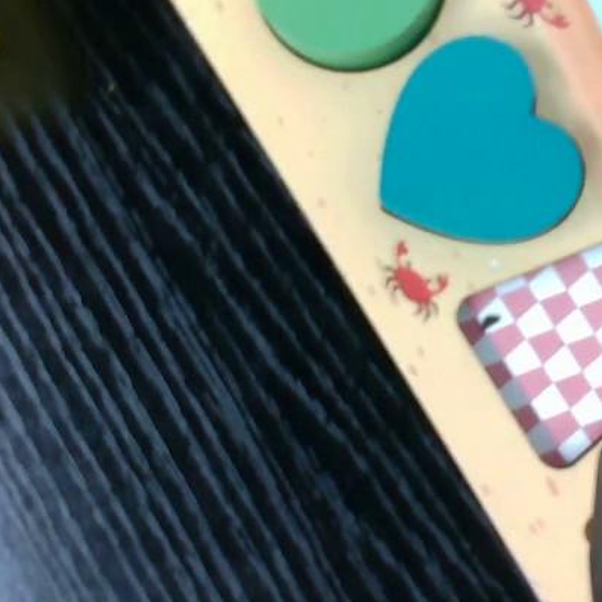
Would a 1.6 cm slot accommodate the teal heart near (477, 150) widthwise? nope
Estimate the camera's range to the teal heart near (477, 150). Roughly 0.160 m.
